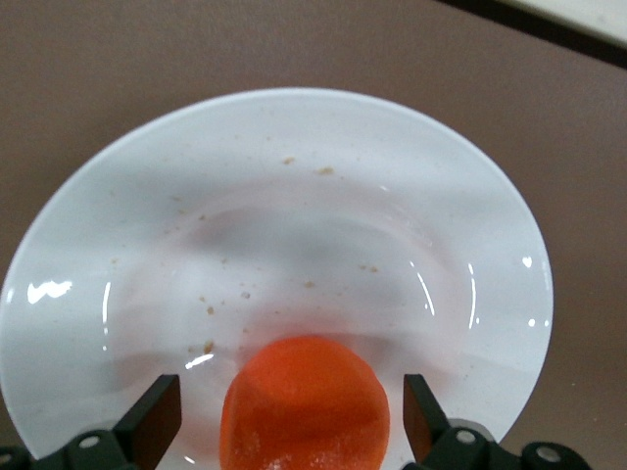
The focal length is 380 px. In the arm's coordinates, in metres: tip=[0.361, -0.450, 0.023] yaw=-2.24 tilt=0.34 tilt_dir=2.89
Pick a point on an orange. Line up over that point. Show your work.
Orange: pixel (305, 404)
Going straight down, the gripper lands at: (292, 382)
Error right in the image: about 0.003 m
Error up in the image: about 0.010 m, after correcting for the viewing angle (in raw pixels, the point is below the landing spot)
Image right, in the arm's axes = (cos(yaw), sin(yaw)) = (cos(-2.24), sin(-2.24)) = (-0.620, -0.784)
Image up, in the arm's axes = (-sin(yaw), cos(yaw)) = (0.784, -0.620)
Move = error right * image right + error up * image up = 0.003 * (-0.620, -0.784) + 0.010 * (0.784, -0.620) = (0.006, -0.009) m
Target = tip + move = (0.361, -0.450) + (0.006, -0.009) = (0.367, -0.459) m
Length of the move = sqrt(0.006^2 + (-0.009)^2) = 0.011 m
Already lined up (within 0.02 m)? 0.011 < 0.02, so yes
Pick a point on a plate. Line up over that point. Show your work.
Plate: pixel (88, 246)
Going straight down, the gripper lands at: (292, 382)
Error right in the image: about -0.073 m
Error up in the image: about 0.066 m
Image right, in the arm's axes = (cos(yaw), sin(yaw)) = (cos(-2.24), sin(-2.24)) = (-0.620, -0.784)
Image up, in the arm's axes = (-sin(yaw), cos(yaw)) = (0.784, -0.620)
Move = error right * image right + error up * image up = -0.073 * (-0.620, -0.784) + 0.066 * (0.784, -0.620) = (0.097, 0.016) m
Target = tip + move = (0.361, -0.450) + (0.097, 0.016) = (0.458, -0.434) m
Length of the move = sqrt(0.097^2 + 0.016^2) = 0.098 m
Already lined up (within 0.02 m)? 0.098 >= 0.02, so no
